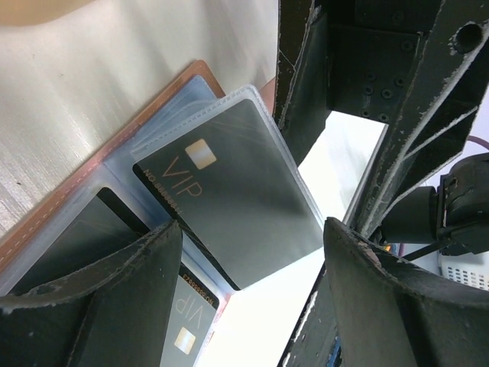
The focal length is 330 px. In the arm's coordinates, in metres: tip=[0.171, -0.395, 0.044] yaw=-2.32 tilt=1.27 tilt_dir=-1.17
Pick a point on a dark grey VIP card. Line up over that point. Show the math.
Dark grey VIP card: pixel (218, 176)
Going straight down, the gripper lands at: (251, 225)
Gap right in the image ≈ -0.023 m
Gap up in the image ≈ 0.020 m
Image right, in the arm's axes = (cos(yaw), sin(yaw)) = (cos(-2.32), sin(-2.32)) = (-0.681, -0.732)
Image up, in the arm's axes = (-sin(yaw), cos(yaw)) = (0.732, -0.681)
Move = gap right × image right + gap up × image up = -0.023 × (-0.681, -0.732) + 0.020 × (0.732, -0.681) = (0.030, 0.003) m
Goal = tip + move = (0.171, -0.395) + (0.030, 0.003) = (0.201, -0.392) m
Distance to move = √(0.030² + 0.003²) = 0.030 m
Lined up before moving (within 0.02 m)? 0.030 ≥ 0.02, so no
